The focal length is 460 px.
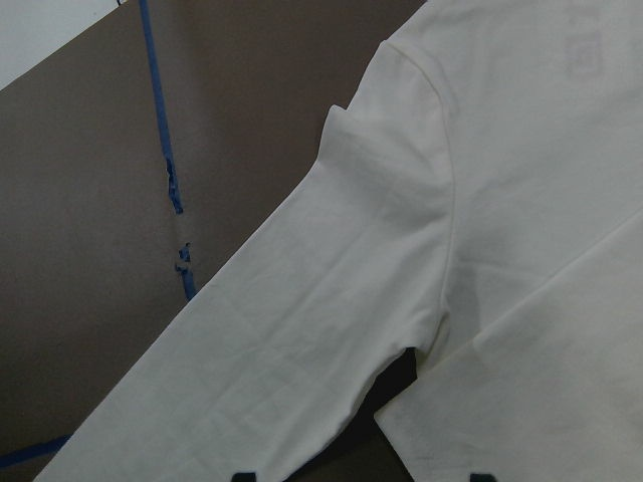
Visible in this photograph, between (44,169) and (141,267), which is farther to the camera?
(44,169)

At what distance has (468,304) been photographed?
0.266 m

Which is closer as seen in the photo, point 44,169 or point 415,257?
point 415,257

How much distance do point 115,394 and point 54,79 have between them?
1.119 feet

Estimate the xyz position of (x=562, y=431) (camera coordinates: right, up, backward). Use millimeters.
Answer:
(121, -97, -234)

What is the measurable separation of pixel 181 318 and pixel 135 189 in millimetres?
129

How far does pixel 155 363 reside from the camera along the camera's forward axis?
1.152 ft

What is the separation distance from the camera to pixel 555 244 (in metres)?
0.255

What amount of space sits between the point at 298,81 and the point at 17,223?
1.055 feet

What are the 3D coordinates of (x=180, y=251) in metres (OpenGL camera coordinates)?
(-0.112, -0.010, -0.367)

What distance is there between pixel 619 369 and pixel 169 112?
37.7 centimetres

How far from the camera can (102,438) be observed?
0.356 metres

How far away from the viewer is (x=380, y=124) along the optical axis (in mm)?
318

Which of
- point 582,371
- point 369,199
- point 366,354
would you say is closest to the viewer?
point 582,371

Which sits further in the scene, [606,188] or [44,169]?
[44,169]

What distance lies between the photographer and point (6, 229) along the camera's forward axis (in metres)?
0.467

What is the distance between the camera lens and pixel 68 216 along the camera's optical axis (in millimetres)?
433

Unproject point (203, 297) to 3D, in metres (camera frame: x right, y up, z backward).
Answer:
(-0.089, -0.044, -0.347)

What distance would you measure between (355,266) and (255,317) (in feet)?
0.266

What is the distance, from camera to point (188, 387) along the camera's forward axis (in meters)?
0.335

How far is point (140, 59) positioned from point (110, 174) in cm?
11.5

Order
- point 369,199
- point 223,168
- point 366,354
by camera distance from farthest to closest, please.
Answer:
1. point 223,168
2. point 369,199
3. point 366,354

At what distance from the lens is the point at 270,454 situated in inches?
11.68
